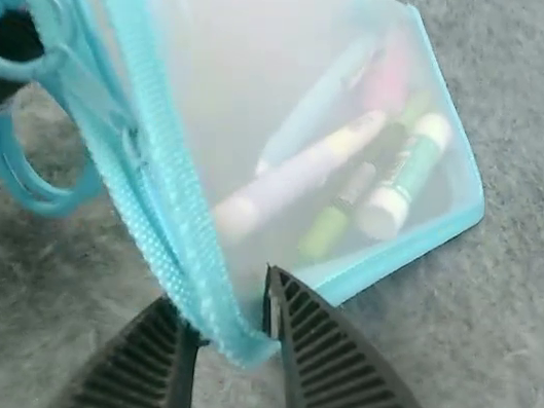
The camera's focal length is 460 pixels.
camera to the point at (93,137) distance pls
No need to be exact. 10 cm
Now find how far the point at (93,137) is from the point at (476,10). No need to be exact. 29 cm
Tell me the distance from the camera to the point at (41,164). No need to be exact. 20 cm
Which is further into the scene, the point at (169,311) or the point at (476,10)? the point at (476,10)
farther from camera: the point at (289,281) than the point at (440,319)? nope
